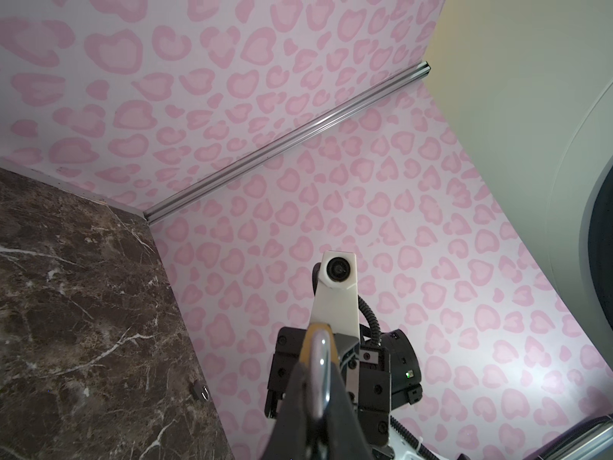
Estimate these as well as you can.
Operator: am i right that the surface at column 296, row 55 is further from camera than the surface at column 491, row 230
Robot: nope
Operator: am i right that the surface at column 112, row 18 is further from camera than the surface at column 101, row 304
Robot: nope
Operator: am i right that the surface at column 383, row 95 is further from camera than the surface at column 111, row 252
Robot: yep
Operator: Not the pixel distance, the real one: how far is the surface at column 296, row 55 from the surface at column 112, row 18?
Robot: I get 322 mm.
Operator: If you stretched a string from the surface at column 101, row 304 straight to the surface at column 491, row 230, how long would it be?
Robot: Estimated: 953 mm.
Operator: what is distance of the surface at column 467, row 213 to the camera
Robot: The depth is 750 mm.
